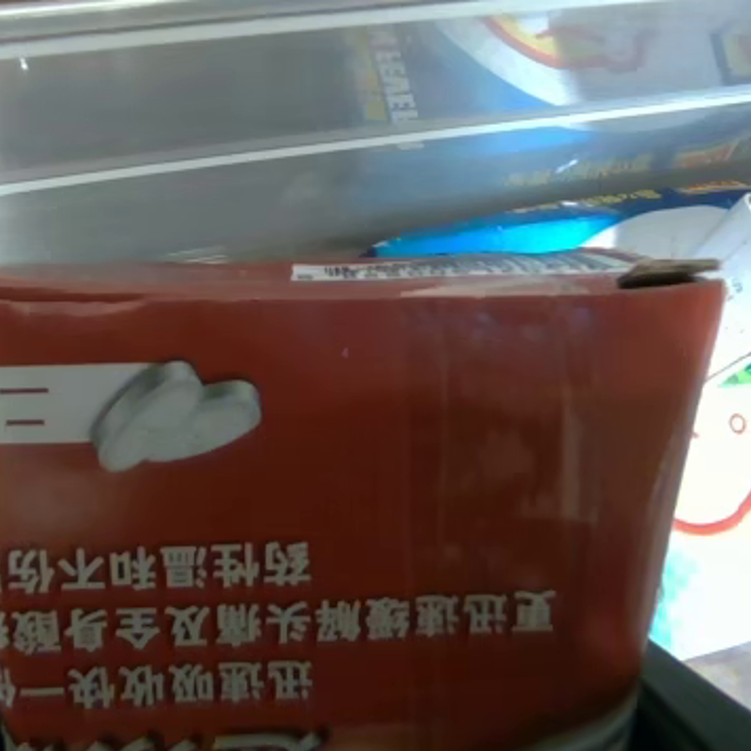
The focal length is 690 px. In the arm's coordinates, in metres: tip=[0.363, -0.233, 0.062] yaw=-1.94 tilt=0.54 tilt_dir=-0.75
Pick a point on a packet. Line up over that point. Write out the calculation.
Packet: pixel (302, 475)
Going straight down, the gripper lands at: (300, 623)
Offset right in the picture ~ -0.008 m
Offset up in the picture ~ 0.025 m
Picture right, in the arm's axes = (cos(yaw), sin(yaw)) = (cos(-1.94), sin(-1.94)) = (-0.361, -0.933)
Picture up, in the arm's axes = (-sin(yaw), cos(yaw)) = (0.933, -0.361)
Move = offset right * picture right + offset up * picture up = -0.008 * (-0.361, -0.933) + 0.025 * (0.933, -0.361) = (0.026, -0.002) m
New position = tip + move = (0.363, -0.233) + (0.026, -0.002) = (0.389, -0.235) m
Length of the move = sqrt(0.026**2 + (-0.002)**2) = 0.026 m
Already lined up (within 0.02 m)? 0.026 >= 0.02, so no
